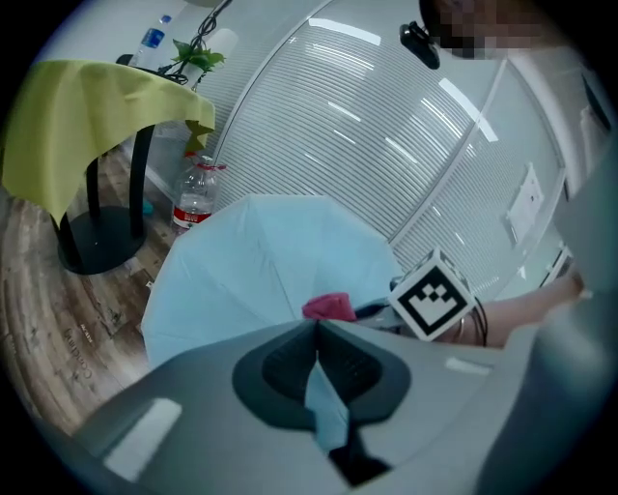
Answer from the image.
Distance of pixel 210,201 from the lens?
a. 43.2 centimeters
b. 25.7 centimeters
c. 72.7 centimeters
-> c. 72.7 centimeters
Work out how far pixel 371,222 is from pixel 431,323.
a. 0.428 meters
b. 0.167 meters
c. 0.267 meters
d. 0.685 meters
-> d. 0.685 meters
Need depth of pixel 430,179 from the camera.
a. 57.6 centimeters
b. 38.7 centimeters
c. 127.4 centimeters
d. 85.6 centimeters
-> a. 57.6 centimeters
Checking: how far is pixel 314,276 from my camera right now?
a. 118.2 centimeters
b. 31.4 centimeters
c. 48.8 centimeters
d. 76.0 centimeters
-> b. 31.4 centimeters
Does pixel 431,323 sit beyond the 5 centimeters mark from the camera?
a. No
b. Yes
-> b. Yes
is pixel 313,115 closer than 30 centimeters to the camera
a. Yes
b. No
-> b. No
